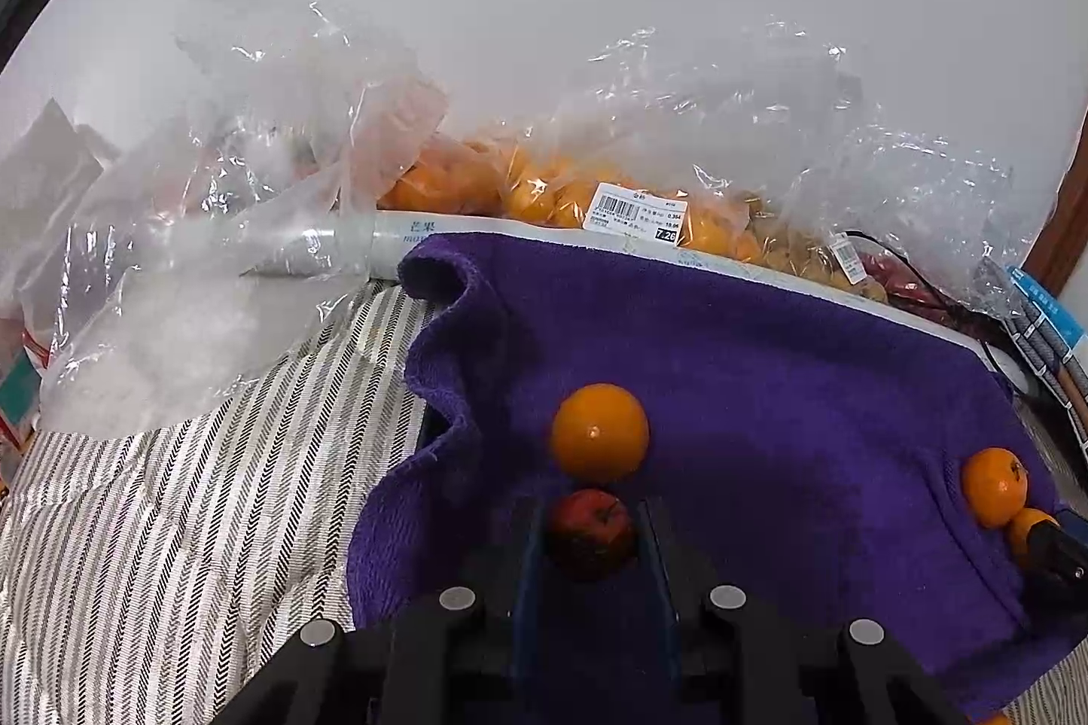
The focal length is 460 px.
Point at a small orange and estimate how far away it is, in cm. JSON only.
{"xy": [598, 428], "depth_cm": 14.0}
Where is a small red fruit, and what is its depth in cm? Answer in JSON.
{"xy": [590, 530], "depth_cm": 11.1}
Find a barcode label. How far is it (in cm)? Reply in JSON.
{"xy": [616, 211], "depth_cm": 26.2}
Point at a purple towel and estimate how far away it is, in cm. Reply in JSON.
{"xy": [812, 428], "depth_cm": 19.7}
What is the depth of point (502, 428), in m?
0.16
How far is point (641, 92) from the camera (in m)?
0.28
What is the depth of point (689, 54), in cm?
26.9
